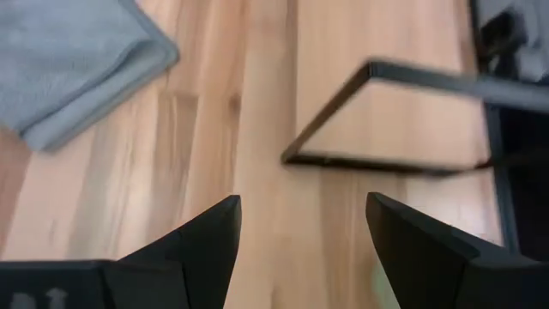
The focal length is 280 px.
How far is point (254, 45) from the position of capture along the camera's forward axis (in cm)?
31.6

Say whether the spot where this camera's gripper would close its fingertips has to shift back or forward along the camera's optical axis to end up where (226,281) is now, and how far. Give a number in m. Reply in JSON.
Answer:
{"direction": "back", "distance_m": 0.023}

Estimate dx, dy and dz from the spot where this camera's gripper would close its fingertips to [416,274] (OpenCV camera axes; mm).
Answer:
(28, 13, -35)

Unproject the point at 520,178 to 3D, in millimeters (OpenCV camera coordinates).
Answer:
(310, 26, 351)

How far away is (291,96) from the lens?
0.311 metres

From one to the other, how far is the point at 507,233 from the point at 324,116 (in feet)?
1.062

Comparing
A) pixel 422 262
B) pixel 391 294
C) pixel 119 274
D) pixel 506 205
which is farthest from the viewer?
pixel 506 205

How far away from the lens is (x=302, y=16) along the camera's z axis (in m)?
0.285

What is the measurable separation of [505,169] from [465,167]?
0.333 feet

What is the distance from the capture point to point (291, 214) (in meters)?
0.280

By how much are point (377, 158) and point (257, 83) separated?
0.489 ft

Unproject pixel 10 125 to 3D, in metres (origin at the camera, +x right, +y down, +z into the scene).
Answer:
(-0.215, -0.026, 0.222)

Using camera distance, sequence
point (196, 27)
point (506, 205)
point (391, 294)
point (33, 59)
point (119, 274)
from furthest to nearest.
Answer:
point (506, 205) > point (196, 27) > point (391, 294) > point (33, 59) > point (119, 274)

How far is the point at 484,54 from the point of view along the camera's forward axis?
0.358 meters

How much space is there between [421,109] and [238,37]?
217 mm

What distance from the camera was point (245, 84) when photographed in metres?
0.303

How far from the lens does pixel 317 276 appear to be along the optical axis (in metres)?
0.271

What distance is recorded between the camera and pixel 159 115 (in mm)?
273

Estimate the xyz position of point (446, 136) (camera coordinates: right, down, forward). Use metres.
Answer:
(0.181, -0.022, 0.295)

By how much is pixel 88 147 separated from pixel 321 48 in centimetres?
24.1

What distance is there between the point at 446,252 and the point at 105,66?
0.951 feet

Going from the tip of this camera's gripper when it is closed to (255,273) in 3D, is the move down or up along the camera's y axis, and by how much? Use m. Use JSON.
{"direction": "down", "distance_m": 0.089}

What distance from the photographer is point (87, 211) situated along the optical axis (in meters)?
0.240

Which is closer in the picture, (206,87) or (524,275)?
(524,275)

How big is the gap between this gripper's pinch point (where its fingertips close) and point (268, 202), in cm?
17.1

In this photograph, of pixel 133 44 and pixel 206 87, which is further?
pixel 206 87

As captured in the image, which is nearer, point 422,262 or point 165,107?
point 422,262
